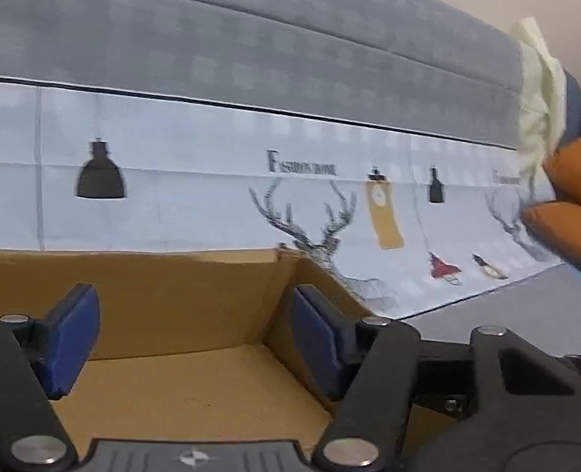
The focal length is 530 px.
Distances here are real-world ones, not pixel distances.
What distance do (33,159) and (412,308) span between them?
53.5cm

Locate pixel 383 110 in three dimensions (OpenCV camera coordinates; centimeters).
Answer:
(15.9, -20.6, 86.2)

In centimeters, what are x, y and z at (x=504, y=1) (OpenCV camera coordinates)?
(57.5, -57.3, 119.4)

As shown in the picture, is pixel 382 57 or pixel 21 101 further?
pixel 382 57

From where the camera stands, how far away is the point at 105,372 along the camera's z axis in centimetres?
40.3

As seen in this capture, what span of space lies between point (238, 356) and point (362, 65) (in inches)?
20.75

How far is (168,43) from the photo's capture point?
0.597 m

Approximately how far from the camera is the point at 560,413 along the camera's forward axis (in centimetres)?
7.1

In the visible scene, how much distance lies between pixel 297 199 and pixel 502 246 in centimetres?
55.7

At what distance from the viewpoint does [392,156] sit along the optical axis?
87.9 cm

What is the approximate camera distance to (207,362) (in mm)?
462

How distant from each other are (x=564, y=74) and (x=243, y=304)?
1218 millimetres

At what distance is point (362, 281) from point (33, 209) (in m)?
0.449

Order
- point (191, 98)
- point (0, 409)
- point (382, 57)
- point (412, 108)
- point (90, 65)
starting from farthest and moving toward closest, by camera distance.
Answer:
point (412, 108), point (382, 57), point (191, 98), point (90, 65), point (0, 409)

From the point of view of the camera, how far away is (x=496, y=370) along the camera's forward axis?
0.283 feet

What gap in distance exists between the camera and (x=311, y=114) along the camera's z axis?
2.504ft

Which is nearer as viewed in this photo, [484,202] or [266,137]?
[266,137]

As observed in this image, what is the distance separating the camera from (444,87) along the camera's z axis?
95.6 centimetres

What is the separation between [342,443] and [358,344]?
0.118 ft

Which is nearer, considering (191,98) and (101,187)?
(101,187)

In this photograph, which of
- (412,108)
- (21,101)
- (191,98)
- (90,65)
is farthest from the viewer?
(412,108)

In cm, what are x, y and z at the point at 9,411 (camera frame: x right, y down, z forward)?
(-3.9, 2.6, 6.5)

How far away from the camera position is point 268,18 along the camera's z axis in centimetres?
68.1
